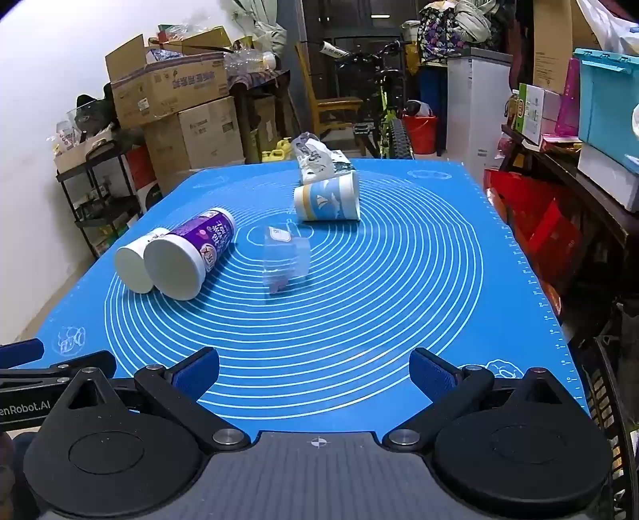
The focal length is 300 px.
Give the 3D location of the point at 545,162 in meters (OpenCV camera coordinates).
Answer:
(0.708, -0.371, 0.677)

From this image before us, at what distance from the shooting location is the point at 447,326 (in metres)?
0.26

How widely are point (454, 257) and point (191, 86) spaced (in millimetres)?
1162

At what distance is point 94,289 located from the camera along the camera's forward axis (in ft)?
1.18

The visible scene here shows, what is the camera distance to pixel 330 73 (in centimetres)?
255.2

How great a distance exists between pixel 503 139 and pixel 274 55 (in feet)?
4.81

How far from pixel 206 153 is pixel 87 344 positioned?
3.454 feet

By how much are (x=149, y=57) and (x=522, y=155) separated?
157.1 cm

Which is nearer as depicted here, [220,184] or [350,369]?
[350,369]

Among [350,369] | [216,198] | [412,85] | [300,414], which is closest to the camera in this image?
[300,414]

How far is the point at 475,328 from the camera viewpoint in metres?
0.25

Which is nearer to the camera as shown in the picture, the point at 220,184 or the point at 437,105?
the point at 220,184

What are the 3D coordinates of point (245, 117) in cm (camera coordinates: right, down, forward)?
(-36.9, -81.3, 129.4)

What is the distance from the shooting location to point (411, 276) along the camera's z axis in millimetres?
317

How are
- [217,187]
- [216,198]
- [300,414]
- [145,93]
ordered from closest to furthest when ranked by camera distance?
[300,414] → [216,198] → [217,187] → [145,93]

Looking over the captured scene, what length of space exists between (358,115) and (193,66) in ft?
3.68

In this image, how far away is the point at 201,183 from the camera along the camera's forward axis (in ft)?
2.10

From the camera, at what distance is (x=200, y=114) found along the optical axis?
1.01m

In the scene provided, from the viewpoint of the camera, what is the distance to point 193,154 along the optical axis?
1.05 m

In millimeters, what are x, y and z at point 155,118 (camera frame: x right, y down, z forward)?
(-595, -589, 847)

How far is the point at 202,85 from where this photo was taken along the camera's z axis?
38.50 inches

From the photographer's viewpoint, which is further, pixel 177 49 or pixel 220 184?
pixel 177 49

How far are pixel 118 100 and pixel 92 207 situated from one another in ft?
1.59
